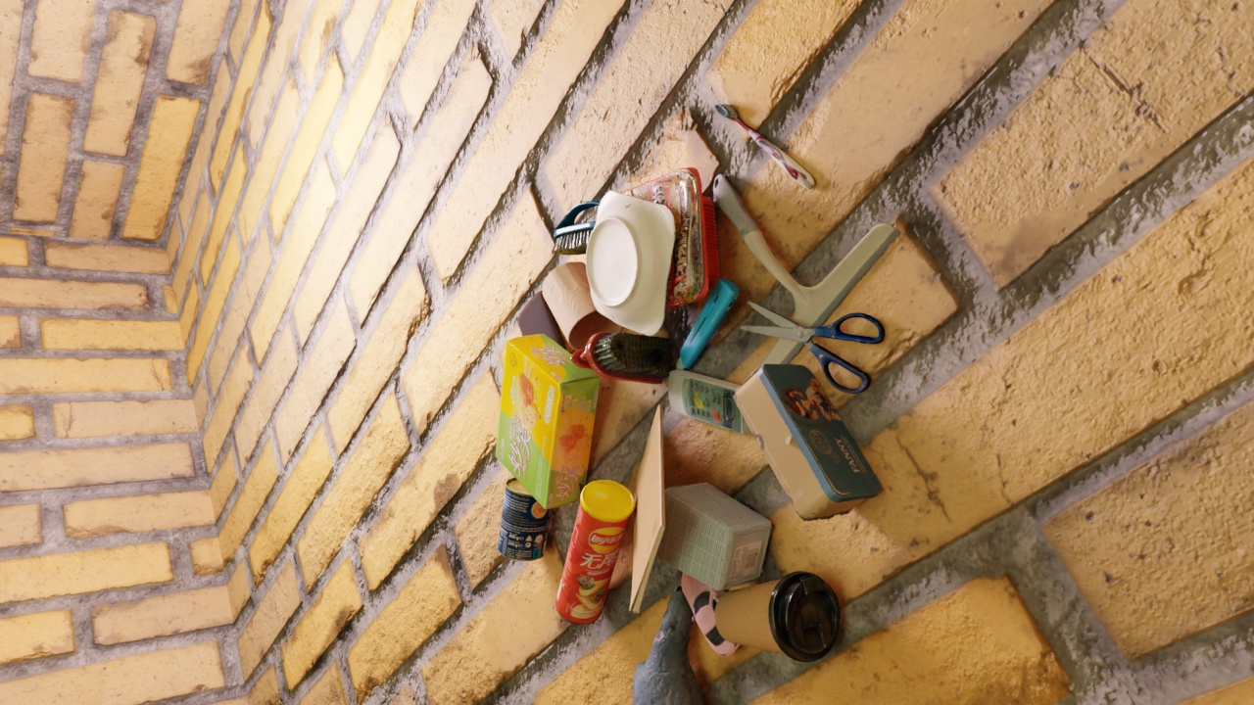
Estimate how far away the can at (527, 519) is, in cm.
137.7
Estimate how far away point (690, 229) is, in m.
1.090
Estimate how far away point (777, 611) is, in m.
0.942
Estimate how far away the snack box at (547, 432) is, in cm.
131.6
